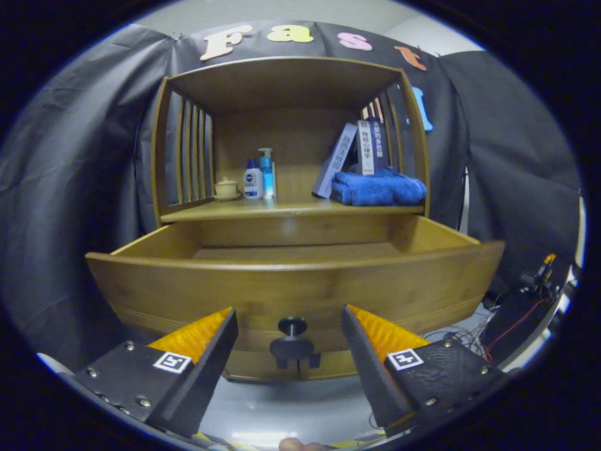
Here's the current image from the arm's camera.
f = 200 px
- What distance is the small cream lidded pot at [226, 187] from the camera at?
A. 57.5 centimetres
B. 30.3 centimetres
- A.
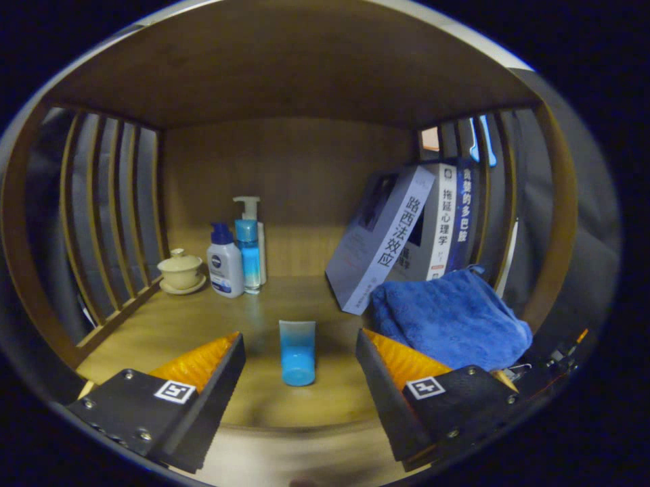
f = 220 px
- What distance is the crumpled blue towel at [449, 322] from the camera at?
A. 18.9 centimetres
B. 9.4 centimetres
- A.
